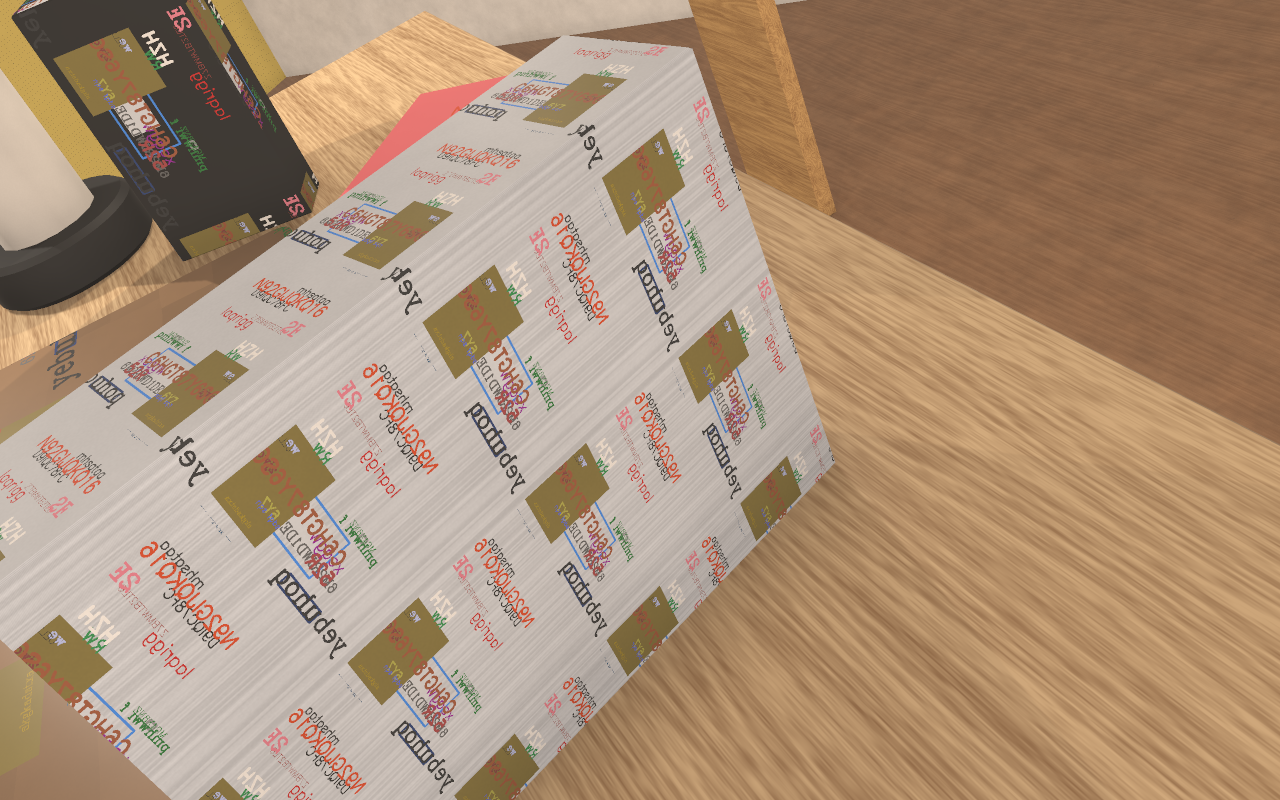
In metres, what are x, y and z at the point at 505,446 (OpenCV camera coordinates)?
(-0.037, 0.013, 0.329)

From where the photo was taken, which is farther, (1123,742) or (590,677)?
(590,677)

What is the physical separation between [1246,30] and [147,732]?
7.695ft

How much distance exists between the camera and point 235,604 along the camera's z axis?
0.943ft

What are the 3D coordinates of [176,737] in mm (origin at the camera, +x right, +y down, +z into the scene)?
(-110, 80, 287)

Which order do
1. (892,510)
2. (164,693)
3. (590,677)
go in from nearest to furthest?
(164,693)
(590,677)
(892,510)

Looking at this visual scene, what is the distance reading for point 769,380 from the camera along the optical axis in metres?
0.394

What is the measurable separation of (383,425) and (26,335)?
578 mm

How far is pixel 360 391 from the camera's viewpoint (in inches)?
11.57

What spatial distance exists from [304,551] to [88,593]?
51mm

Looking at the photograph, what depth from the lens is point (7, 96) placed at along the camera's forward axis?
29.86 inches

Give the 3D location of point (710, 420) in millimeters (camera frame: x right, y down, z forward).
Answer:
(22, 6, 381)

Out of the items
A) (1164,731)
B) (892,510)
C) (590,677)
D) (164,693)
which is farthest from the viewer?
(892,510)

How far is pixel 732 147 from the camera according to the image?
2494 millimetres

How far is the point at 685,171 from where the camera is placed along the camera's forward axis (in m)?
0.344

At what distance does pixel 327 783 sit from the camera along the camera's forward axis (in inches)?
12.61

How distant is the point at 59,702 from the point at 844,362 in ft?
1.117

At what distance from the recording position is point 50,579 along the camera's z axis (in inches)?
10.10

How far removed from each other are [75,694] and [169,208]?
1.785 feet

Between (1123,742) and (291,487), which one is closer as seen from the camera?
(291,487)

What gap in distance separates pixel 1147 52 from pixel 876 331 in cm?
202.3

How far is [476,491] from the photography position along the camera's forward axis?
0.326m
